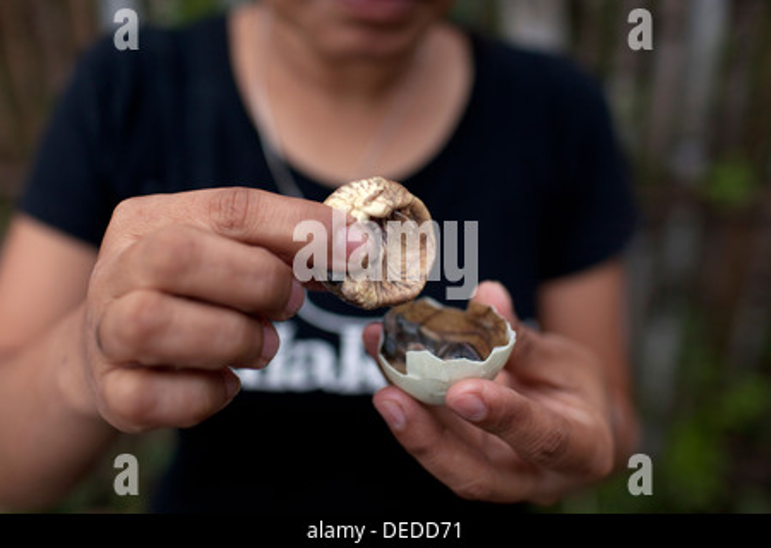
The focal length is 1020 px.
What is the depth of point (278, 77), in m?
0.518
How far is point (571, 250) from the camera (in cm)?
54.8
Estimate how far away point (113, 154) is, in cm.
49.1
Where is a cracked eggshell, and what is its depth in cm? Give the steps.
Pixel: (441, 370)
Edges: (388, 379), (511, 351)
Size in pixels = sqrt((511 - 388)**2 + (379 - 351)**2) = 126 px
True size ~ 4.6 cm
Distance = focal length * true size / size in pixels = 1020 * 4.6 / 126 = 37.2 cm
